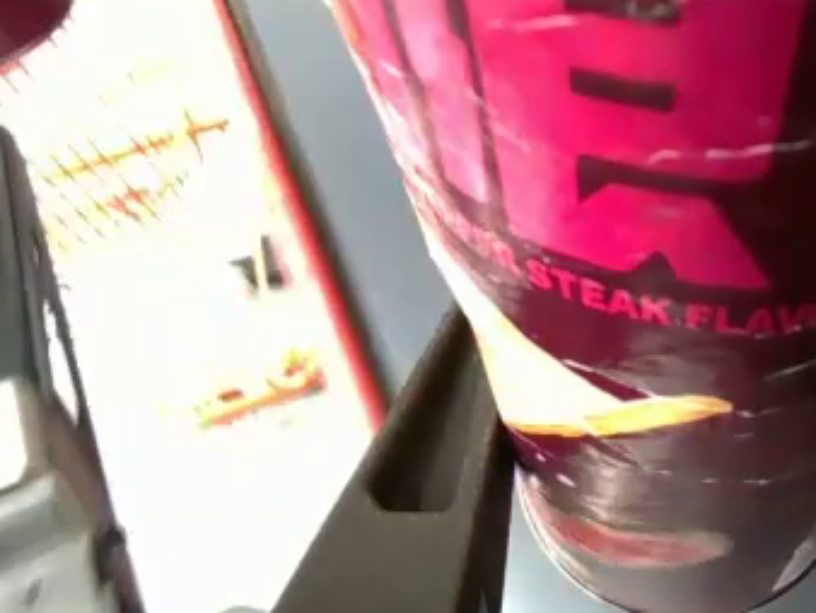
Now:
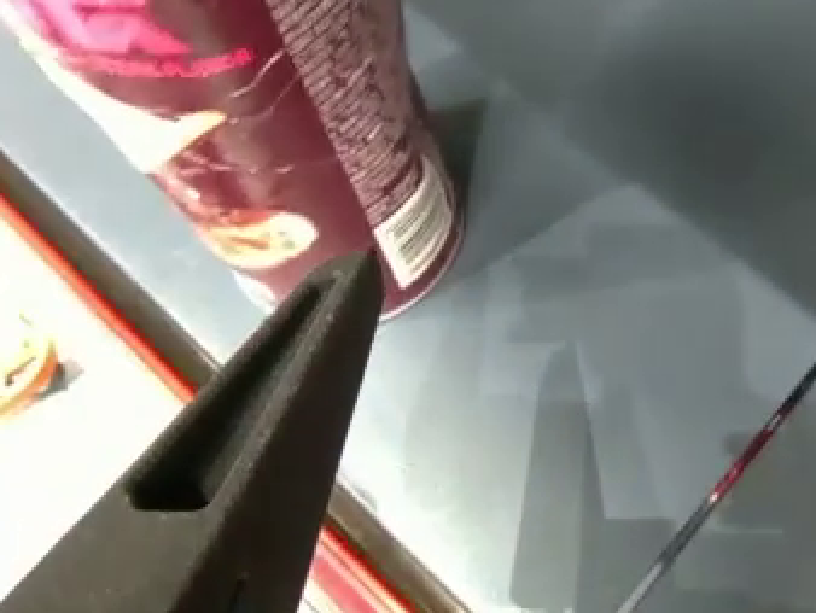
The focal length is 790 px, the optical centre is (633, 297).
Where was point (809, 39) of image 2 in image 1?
out of view
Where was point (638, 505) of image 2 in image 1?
out of view
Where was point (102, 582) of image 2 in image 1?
on the gripper
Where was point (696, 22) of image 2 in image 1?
out of view
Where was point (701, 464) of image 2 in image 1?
out of view
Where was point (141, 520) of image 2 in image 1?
on the gripper
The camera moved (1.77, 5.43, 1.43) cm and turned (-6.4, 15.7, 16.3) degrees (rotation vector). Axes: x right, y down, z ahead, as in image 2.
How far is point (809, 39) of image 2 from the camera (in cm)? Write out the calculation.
Same point in image 1: out of view, so can't triangulate
Depth ≈ 28.8 cm
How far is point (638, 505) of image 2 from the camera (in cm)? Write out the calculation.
Same point in image 1: out of view, so can't triangulate
Depth ≈ 22.7 cm
